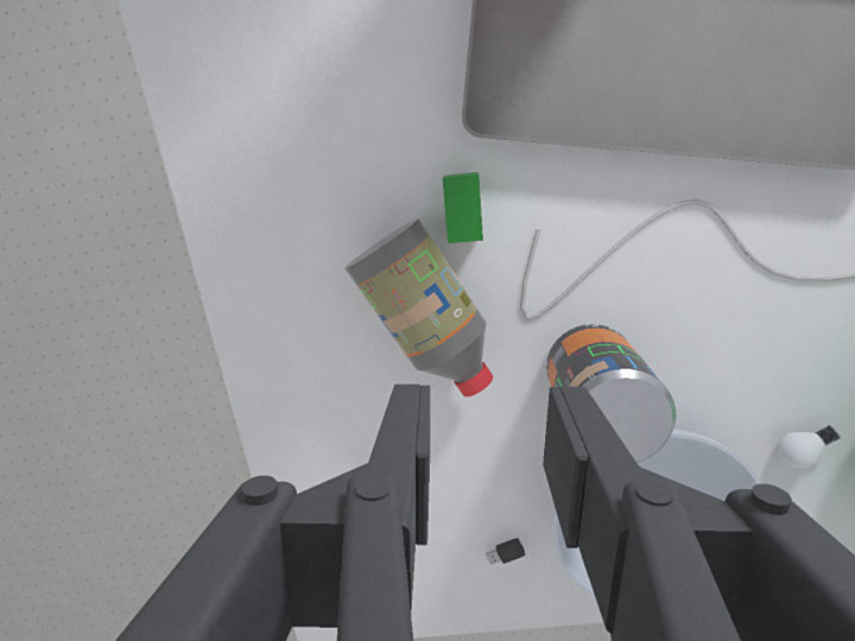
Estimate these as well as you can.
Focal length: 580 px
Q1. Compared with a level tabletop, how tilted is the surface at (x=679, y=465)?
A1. 8 deg

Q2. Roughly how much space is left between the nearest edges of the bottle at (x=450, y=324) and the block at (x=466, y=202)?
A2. 0.8cm

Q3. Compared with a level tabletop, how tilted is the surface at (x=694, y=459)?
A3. 32 deg

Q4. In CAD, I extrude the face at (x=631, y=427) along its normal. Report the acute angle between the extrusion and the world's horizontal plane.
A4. 90 deg

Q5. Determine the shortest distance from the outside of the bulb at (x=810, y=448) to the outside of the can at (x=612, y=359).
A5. 14.2cm

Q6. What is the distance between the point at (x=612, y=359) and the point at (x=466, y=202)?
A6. 15.5cm

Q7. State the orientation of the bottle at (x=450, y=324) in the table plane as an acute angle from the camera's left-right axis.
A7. 57 deg

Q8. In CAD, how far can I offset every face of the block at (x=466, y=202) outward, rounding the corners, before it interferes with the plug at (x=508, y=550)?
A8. 29.5cm

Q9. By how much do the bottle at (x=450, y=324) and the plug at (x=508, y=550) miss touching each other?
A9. 17.4cm

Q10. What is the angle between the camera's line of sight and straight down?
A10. 18 deg

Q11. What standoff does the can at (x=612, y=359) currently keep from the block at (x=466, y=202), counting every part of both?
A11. 11.0cm

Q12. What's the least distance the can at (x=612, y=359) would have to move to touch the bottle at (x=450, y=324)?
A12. 4.7cm

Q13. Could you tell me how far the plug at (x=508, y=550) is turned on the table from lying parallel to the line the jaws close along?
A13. 27 deg

